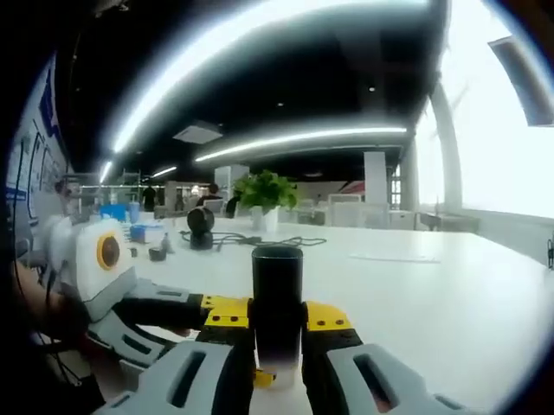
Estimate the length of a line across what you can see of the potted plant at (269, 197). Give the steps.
True size: about 24.4 cm
Endpoints: (250, 209), (293, 184)
Apparent size = sqrt((293 - 250)^2 + (209 - 184)^2) = 50 px
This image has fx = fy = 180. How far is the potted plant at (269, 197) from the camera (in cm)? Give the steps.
Depth = focal length * true size / apparent size = 180 * 24.4 / 50 = 87.8 cm
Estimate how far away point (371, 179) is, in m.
4.22
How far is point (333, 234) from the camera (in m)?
0.80
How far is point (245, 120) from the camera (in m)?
3.17
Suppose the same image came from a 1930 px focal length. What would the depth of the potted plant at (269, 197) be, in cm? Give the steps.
Depth = focal length * true size / apparent size = 1930 * 24.4 / 50 = 941.8 cm
